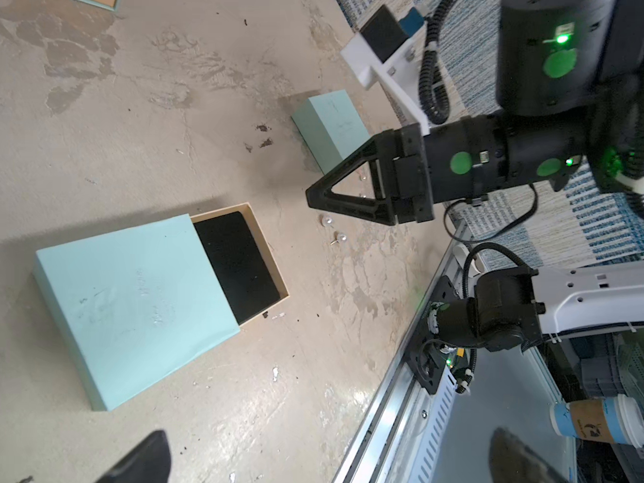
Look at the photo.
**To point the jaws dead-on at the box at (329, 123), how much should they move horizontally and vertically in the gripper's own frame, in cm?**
Left: 0.3 cm; up: 4.4 cm.

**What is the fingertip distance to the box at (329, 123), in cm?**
36.4 cm.

